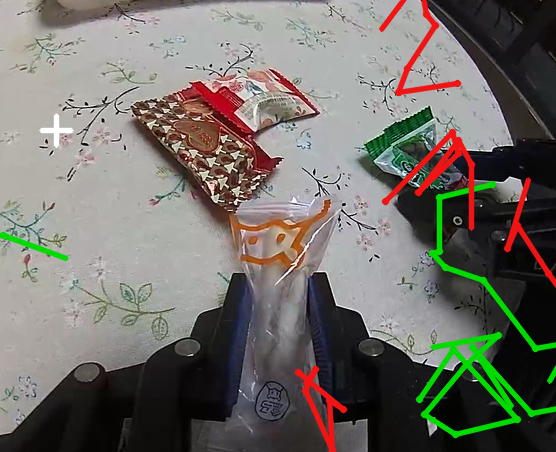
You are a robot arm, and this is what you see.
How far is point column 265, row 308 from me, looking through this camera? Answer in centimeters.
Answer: 12.3 cm.
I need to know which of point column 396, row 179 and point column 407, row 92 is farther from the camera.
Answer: Point column 407, row 92.
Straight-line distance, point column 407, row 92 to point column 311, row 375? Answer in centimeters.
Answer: 23.1 cm.
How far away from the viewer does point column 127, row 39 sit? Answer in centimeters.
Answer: 18.1 cm.
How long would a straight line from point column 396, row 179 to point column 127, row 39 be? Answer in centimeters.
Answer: 20.1 cm.
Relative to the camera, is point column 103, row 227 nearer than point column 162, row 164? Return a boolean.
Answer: True
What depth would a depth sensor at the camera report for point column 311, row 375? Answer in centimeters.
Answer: 11.9 cm.
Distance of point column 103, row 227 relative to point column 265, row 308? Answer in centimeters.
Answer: 7.8 cm.
